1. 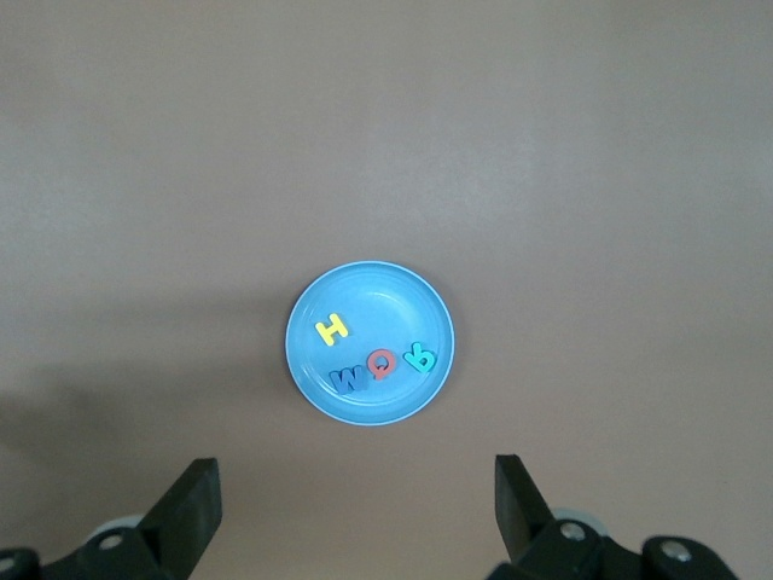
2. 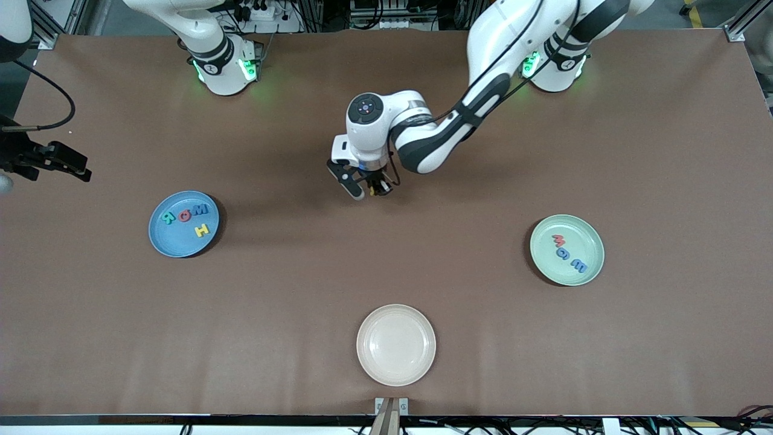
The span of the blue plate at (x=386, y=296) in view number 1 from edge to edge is 0.197 meters.
